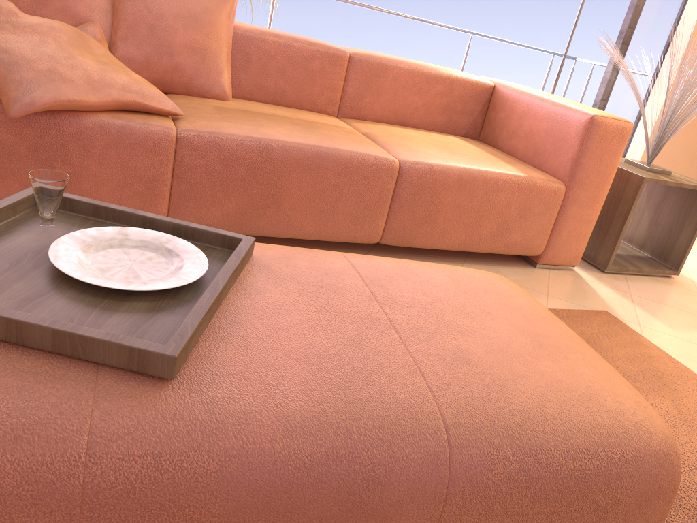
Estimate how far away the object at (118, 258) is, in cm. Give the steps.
Opposite edges: (49, 258), (207, 258)
True size ≈ 25.3 cm
Size in the image = 207 − 49 = 158 px
Focal length ≈ 600 px
Distance = focal length × true size / size in the image = 600 × 25.3 / 158 = 96.1 cm
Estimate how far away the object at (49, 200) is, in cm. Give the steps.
Opposite edges: (38, 169), (52, 226)
True size ≈ 10.0 cm
Size in the image = √((52 − 38)² + (226 − 169)²) = 59 px
Distance = focal length × true size / size in the image = 600 × 10.0 / 59 = 101.7 cm
